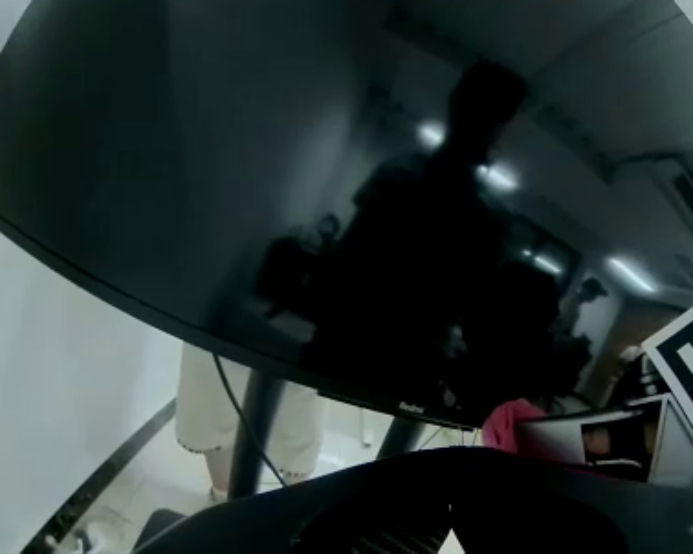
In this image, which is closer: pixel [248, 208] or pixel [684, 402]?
pixel [684, 402]

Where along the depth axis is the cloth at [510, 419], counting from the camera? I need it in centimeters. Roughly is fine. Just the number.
17

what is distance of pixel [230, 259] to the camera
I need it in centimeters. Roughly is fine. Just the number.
19

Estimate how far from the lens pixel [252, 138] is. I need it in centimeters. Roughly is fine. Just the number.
17

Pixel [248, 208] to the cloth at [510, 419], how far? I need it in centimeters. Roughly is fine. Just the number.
24

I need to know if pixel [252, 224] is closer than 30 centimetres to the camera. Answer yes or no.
Yes

